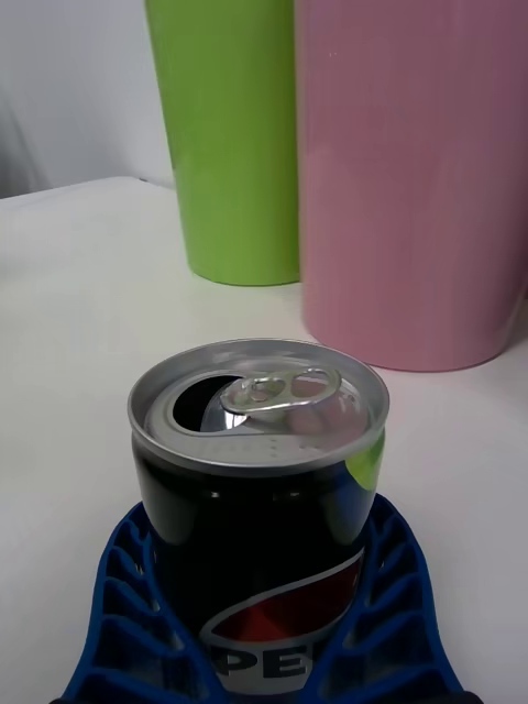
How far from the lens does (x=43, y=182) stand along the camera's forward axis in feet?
4.038

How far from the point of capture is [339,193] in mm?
225

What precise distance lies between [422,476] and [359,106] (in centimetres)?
17.3

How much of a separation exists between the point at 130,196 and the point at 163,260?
297 mm

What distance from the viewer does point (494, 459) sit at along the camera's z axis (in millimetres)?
203

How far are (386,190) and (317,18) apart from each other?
84 mm

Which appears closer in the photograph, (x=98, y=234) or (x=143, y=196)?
(x=98, y=234)

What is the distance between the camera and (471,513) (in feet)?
0.591

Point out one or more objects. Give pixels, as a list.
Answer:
- can (260,473)

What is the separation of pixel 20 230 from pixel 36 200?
16.4 centimetres

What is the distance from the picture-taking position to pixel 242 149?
1.013ft

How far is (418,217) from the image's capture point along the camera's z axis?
21.0 cm

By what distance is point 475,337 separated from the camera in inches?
9.82

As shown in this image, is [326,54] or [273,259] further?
[273,259]

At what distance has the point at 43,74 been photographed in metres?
0.915

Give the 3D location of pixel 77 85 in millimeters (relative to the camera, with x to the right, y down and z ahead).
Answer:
(-343, -509, 804)

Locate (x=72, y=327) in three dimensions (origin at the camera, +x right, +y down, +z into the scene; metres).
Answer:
(-0.145, -0.022, 0.334)
